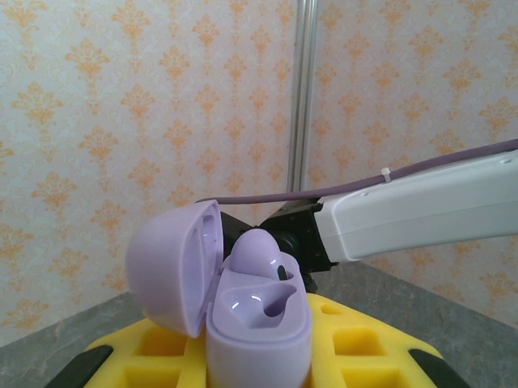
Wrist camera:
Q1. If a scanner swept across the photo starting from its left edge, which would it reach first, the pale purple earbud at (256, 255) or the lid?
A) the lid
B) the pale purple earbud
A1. A

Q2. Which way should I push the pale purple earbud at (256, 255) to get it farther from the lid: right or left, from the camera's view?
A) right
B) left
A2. A

